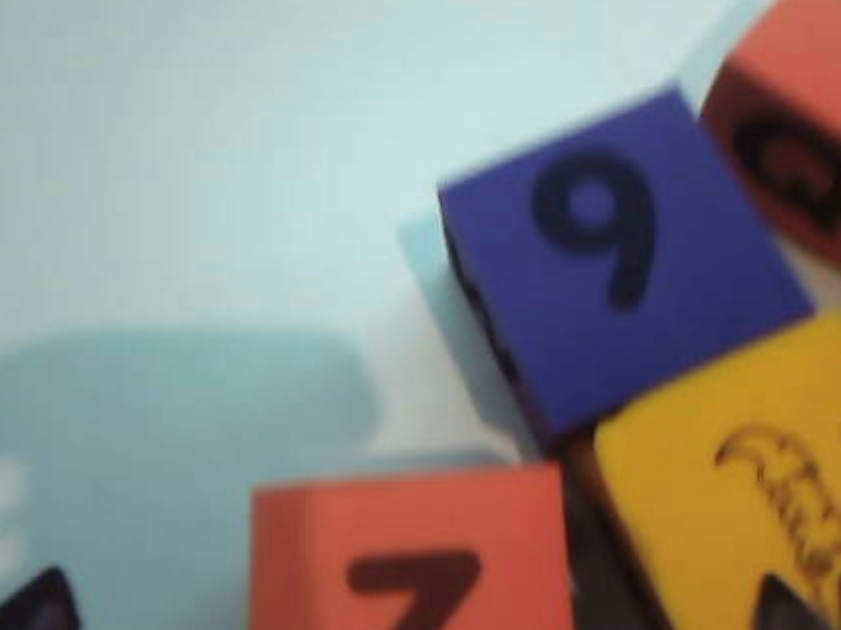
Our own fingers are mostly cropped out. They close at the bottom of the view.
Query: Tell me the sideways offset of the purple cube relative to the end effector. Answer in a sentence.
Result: Centering the tool tip on the purple cube calls for a sideways translation of 2.9 centimeters right.
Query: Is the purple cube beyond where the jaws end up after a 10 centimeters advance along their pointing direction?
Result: no
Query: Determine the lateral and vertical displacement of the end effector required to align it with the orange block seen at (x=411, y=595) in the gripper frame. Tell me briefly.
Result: Shift 0.4 centimeters left and 3.6 centimeters down.
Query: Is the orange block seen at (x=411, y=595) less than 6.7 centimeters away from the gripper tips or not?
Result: yes
